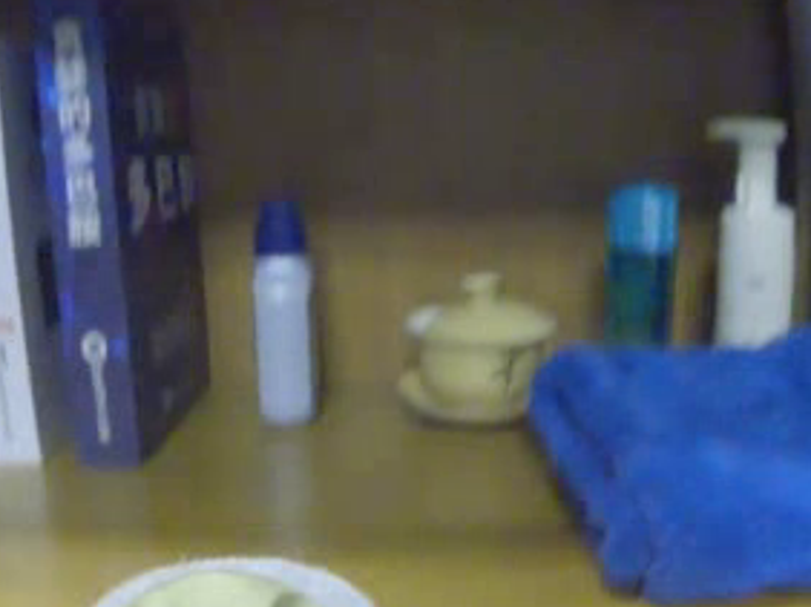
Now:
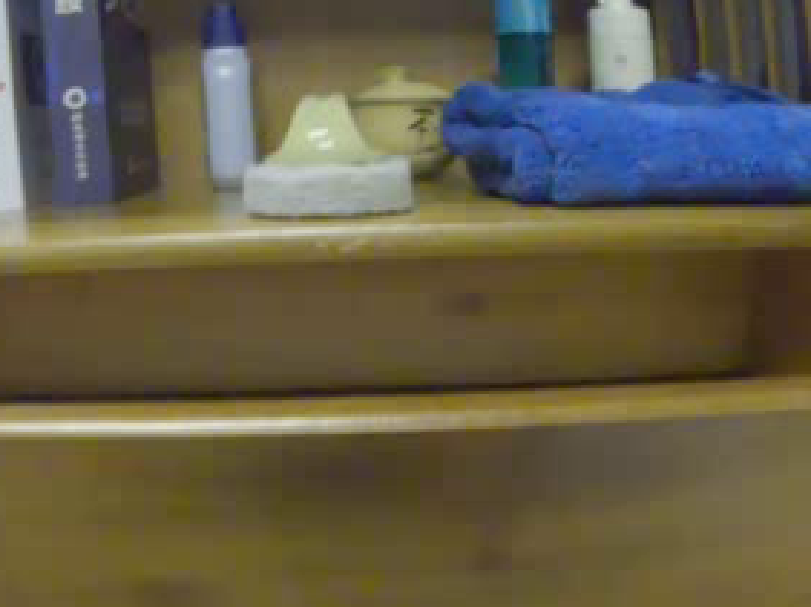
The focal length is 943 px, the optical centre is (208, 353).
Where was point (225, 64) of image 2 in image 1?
[280, 281]
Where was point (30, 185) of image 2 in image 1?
[48, 439]
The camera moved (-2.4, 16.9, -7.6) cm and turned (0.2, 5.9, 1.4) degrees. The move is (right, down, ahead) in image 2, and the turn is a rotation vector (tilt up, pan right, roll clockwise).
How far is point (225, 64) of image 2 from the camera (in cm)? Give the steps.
Same point in image 1: (280, 281)
Lens distortion: too large to triangulate
Estimated depth ≈ 57.7 cm
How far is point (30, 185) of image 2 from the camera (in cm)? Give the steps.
Same point in image 1: (48, 439)
Lens distortion: too large to triangulate
Estimated depth ≈ 55.6 cm
